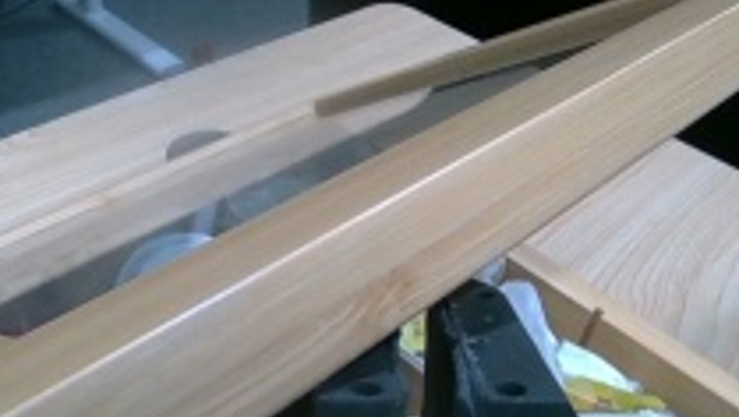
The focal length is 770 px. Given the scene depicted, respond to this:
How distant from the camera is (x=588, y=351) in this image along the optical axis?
0.28 meters

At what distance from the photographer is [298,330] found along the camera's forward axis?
8.0 centimetres

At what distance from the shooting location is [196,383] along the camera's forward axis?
7.3 centimetres

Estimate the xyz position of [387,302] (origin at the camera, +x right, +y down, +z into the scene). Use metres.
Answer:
(0.002, 0.011, 0.087)

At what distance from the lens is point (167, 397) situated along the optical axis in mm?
71

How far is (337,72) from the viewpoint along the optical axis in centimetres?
54.1

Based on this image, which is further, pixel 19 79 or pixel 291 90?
pixel 19 79

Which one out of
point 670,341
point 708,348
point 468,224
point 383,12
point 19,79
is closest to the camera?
point 468,224

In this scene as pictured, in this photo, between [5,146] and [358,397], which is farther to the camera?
[5,146]

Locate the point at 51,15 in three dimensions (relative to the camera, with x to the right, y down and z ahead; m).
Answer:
(-0.794, -0.477, 1.930)

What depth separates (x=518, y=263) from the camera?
0.29 m

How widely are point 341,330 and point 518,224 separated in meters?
0.03

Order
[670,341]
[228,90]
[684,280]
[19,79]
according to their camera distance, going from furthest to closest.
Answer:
1. [19,79]
2. [228,90]
3. [684,280]
4. [670,341]

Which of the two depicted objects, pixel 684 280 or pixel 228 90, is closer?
pixel 684 280

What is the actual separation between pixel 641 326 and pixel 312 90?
0.997 ft

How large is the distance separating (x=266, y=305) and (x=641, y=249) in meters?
0.38

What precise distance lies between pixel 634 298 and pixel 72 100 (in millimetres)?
1494

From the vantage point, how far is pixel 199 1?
81.01 inches

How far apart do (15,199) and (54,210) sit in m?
0.02

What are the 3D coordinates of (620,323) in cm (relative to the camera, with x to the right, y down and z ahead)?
(8.8, 4.1, 27.3)

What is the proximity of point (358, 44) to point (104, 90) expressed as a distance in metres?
1.26

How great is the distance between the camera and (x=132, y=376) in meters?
0.07

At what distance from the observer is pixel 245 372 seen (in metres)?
0.08
